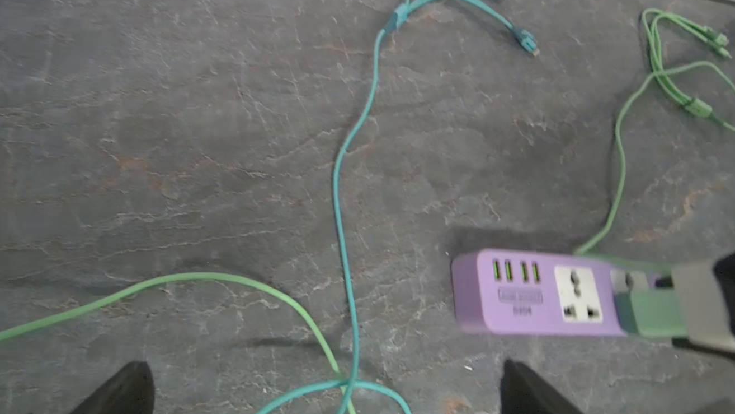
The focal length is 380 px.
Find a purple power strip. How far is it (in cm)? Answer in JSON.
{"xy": [518, 292], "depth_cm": 24.9}
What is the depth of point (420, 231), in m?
0.283
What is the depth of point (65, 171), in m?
0.237
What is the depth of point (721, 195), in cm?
38.5
